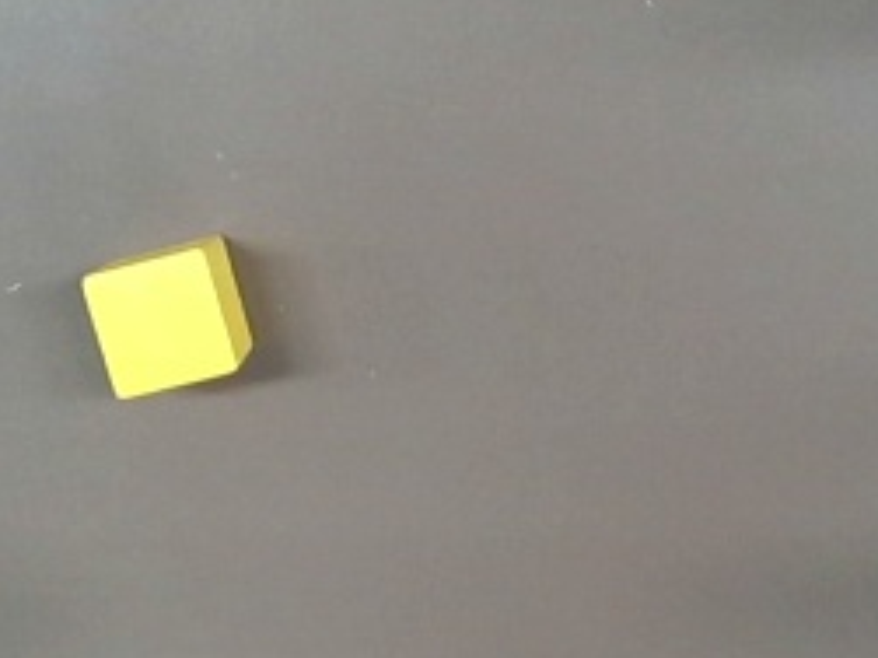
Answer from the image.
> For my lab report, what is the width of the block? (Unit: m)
0.059
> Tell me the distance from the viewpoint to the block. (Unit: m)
0.514
